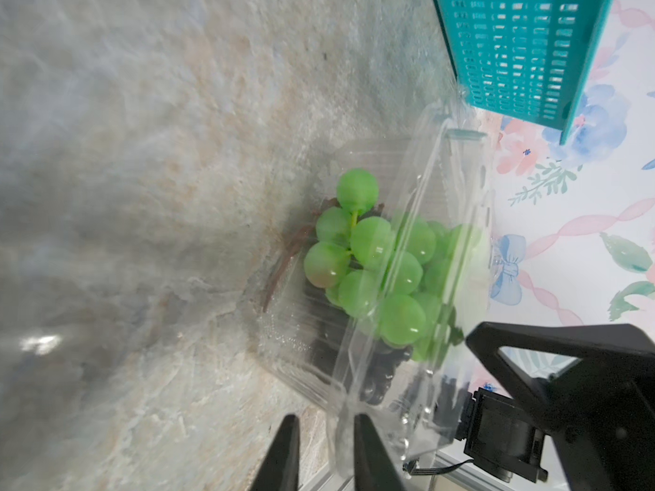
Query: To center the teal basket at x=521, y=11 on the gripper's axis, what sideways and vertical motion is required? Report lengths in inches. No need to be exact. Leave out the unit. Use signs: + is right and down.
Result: (5, -5)
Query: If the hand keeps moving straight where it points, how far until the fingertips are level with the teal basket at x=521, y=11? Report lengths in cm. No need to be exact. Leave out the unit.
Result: 19
